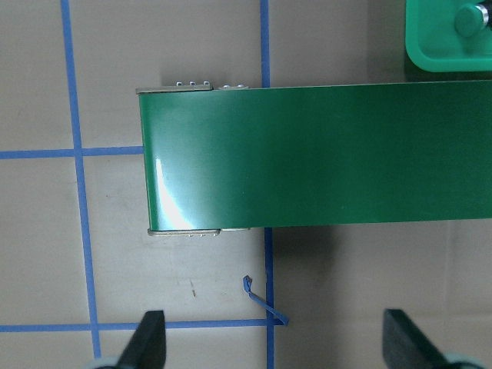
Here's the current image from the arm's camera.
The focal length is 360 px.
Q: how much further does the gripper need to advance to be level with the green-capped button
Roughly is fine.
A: 28 centimeters from the fingertips.
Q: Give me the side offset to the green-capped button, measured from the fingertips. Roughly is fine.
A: About 24 centimeters right.
